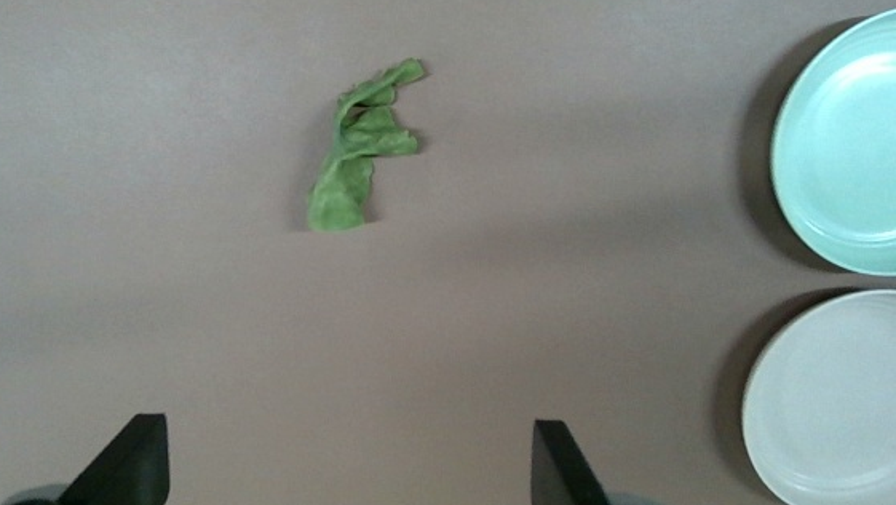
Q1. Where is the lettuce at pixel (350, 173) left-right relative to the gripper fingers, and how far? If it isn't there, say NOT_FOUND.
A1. Left 1.8 cm

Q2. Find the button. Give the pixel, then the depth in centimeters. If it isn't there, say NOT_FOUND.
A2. NOT_FOUND

